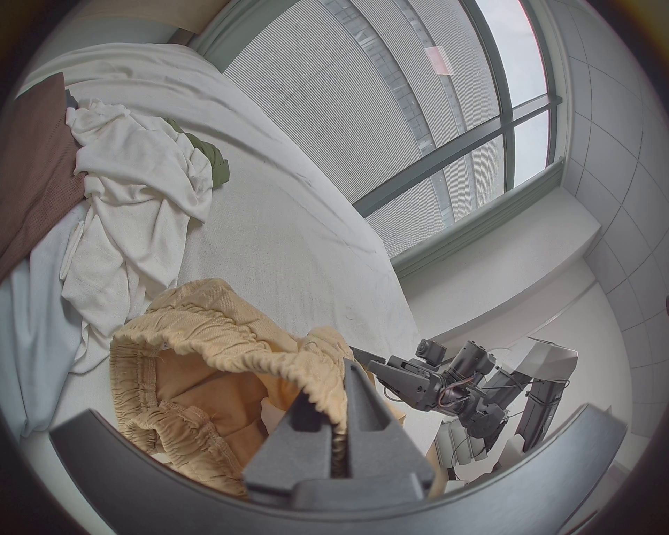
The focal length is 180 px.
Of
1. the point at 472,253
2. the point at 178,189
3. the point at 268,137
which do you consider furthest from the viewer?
the point at 472,253

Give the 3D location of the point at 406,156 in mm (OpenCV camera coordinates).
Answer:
(554, -851, 1189)

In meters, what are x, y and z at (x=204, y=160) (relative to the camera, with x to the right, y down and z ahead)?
(-0.189, -0.155, 0.203)

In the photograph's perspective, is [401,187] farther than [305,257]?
Yes

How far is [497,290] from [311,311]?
208.4 centimetres

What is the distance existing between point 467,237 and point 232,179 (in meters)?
2.119

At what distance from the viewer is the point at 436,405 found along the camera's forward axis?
0.202m

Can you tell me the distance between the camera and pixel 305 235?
439 mm

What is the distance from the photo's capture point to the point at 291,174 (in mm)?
553

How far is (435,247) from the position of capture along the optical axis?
170.8 cm

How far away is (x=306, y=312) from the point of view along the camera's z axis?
0.308 metres

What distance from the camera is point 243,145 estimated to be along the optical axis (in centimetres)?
38.3

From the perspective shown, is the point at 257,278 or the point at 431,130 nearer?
the point at 257,278

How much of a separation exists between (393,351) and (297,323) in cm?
39.4

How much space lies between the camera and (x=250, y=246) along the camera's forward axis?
273mm

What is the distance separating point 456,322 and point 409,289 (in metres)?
0.634

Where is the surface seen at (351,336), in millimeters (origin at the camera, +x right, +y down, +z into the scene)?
(38, 154, 387)

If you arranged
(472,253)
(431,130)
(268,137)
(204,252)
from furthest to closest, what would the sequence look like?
1. (472,253)
2. (431,130)
3. (268,137)
4. (204,252)

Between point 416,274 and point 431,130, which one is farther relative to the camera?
point 416,274

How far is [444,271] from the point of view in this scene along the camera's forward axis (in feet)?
6.012

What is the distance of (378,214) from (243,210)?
52.33 inches

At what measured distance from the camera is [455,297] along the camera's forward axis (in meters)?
1.697

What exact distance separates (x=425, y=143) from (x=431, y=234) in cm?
89.1
